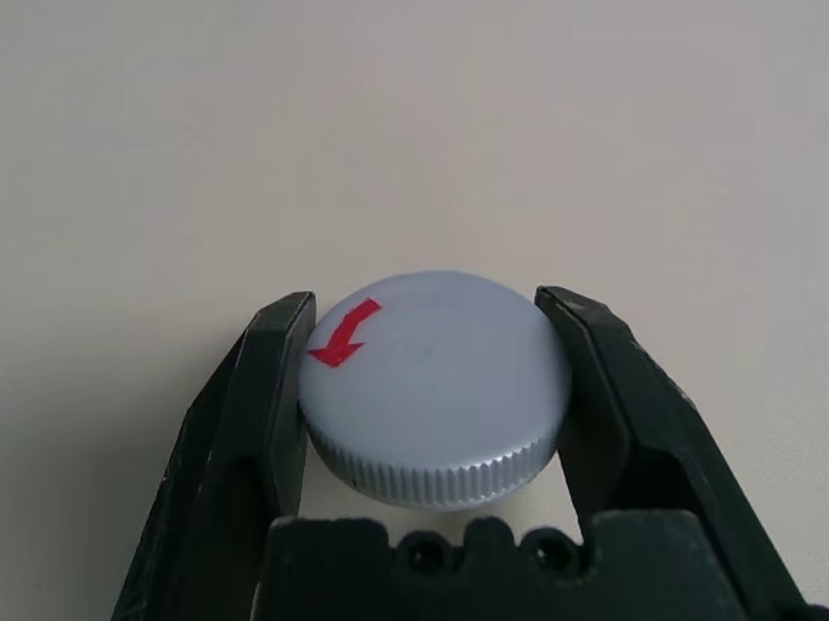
breadth of the round grey cap (mm) = 45
range to the round grey cap (mm) = 94
